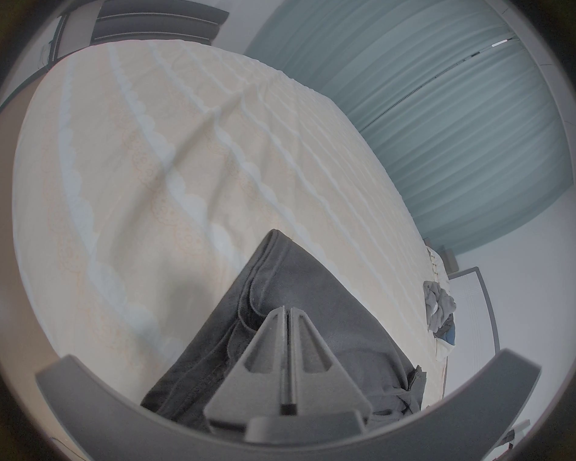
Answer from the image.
**Is the surface at (x=325, y=131) less than 0.3 metres from the camera? Answer yes or no.**
No

**Length of the straight line joining the surface at (x=409, y=311) and the surface at (x=361, y=232)? Use a full sentence.**
A string stretched from the surface at (x=409, y=311) to the surface at (x=361, y=232) would measure 0.281 metres.

**what depth is the surface at (x=409, y=311) at
Use a full sentence.**
The camera depth at the surface at (x=409, y=311) is 0.318 metres.

**Estimate how far from the lens the surface at (x=248, y=197) is. Use a full sentence.**
Along the camera's viewing axis, the surface at (x=248, y=197) is 0.145 metres out.

**Of the surface at (x=344, y=158) and the surface at (x=318, y=246), which one is farther from the camera? Use a full sentence.**
Comparing the surface at (x=344, y=158) and the surface at (x=318, y=246), the more distant object is the surface at (x=344, y=158).

**Which is nearer to the camera, would you say: the surface at (x=276, y=273) or the surface at (x=361, y=232)? Use a full sentence.**
Comparing the surface at (x=276, y=273) and the surface at (x=361, y=232), the smaller distance from the camera belongs to the surface at (x=276, y=273).

